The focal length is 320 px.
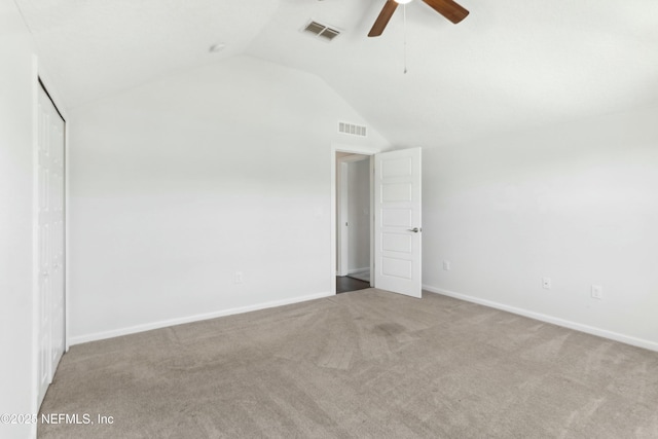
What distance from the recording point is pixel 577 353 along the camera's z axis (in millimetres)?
2672

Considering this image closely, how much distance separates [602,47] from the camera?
2.39 m

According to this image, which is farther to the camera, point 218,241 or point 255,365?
point 218,241

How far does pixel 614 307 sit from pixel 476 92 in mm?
2463

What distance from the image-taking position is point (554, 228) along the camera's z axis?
10.9 ft

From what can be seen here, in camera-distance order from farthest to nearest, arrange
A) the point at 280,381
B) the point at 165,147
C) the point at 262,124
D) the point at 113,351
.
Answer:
the point at 262,124
the point at 165,147
the point at 113,351
the point at 280,381

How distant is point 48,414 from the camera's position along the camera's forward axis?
6.14 ft

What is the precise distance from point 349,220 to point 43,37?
192 inches

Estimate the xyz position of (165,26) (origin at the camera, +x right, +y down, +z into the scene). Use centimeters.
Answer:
(-106, -125, 204)

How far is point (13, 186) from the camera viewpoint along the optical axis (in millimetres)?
1328

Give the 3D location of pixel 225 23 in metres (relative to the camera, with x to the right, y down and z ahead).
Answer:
(-0.79, -1.50, 2.40)

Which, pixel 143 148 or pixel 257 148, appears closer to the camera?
pixel 143 148

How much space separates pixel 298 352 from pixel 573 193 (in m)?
3.11

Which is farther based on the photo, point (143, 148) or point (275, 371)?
point (143, 148)

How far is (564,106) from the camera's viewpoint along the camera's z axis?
304 cm

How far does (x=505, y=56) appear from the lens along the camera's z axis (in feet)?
8.91

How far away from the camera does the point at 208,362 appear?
2.51m

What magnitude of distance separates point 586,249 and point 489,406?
83.6 inches

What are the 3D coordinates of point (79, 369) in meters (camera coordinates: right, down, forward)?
(-1.89, 1.14, 2.39)

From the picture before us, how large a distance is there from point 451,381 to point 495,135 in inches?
115

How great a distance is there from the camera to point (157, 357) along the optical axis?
8.49 ft

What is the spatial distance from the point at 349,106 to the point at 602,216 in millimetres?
3180

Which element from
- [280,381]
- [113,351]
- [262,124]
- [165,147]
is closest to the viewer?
[280,381]
